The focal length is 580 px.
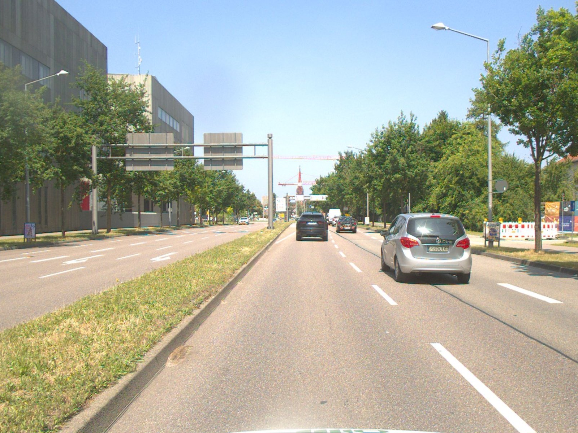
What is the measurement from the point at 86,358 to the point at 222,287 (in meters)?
5.51

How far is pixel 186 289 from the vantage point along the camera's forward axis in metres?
9.82

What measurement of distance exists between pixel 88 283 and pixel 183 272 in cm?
221

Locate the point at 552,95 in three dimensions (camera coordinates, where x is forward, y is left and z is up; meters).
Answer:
(20.42, -9.39, 4.13)

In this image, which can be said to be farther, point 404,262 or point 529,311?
point 404,262

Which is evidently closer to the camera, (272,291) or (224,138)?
(272,291)

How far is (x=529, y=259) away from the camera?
759 inches

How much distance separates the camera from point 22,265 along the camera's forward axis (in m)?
19.2

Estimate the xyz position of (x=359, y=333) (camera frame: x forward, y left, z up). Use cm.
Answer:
(748, -90, -143)

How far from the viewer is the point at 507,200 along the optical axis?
2076 inches

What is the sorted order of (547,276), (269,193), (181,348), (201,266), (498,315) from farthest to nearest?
(269,193) → (547,276) → (201,266) → (498,315) → (181,348)

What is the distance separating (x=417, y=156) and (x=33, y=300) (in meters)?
41.7

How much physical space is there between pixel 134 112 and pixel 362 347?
156ft

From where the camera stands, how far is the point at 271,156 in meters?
49.2

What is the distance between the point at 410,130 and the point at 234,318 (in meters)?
45.0

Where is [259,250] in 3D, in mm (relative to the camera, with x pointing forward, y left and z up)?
(21680, 1082, -1198)

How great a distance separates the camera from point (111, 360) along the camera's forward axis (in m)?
5.13

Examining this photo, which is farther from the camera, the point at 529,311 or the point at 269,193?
the point at 269,193

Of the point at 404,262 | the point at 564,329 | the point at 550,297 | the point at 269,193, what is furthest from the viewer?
the point at 269,193

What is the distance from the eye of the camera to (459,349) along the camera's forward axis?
6676 mm

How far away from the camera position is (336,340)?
709cm

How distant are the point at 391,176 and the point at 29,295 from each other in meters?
42.9

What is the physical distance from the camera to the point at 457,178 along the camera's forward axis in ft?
205
